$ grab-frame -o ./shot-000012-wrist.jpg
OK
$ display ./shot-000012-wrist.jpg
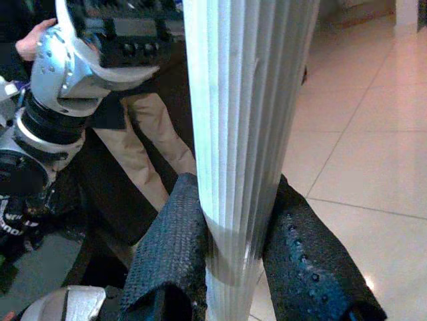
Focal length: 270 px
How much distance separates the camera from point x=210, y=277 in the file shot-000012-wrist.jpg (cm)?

The range from the camera to point x=210, y=277 in the file shot-000012-wrist.jpg is 9.5cm.

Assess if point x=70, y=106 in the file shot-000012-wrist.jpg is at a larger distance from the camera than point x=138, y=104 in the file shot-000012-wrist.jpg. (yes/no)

No.

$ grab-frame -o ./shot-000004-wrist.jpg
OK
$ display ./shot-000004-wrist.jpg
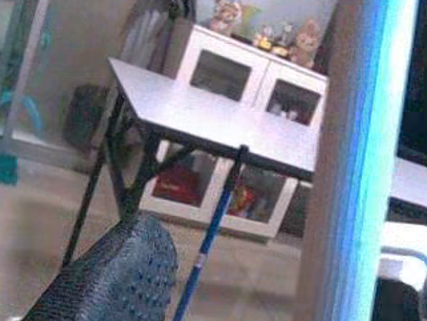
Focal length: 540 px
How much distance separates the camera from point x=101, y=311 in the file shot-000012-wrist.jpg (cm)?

Point x=101, y=311 in the file shot-000012-wrist.jpg is at a depth of 30.0cm.

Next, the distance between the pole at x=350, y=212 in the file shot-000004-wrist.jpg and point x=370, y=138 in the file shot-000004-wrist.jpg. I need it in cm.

The distance of the pole at x=350, y=212 in the file shot-000004-wrist.jpg from point x=370, y=138 in the file shot-000004-wrist.jpg is about 1.2cm.

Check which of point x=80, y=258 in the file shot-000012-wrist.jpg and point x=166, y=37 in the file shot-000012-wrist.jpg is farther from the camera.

Of point x=80, y=258 in the file shot-000012-wrist.jpg and point x=166, y=37 in the file shot-000012-wrist.jpg, the one farther from the camera is point x=80, y=258 in the file shot-000012-wrist.jpg.

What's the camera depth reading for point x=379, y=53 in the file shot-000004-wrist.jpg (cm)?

From where the picture was taken, point x=379, y=53 in the file shot-000004-wrist.jpg is about 7.9cm away.

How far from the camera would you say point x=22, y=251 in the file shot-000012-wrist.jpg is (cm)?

Relative to the camera, point x=22, y=251 in the file shot-000012-wrist.jpg sits at a depth of 90.6cm.

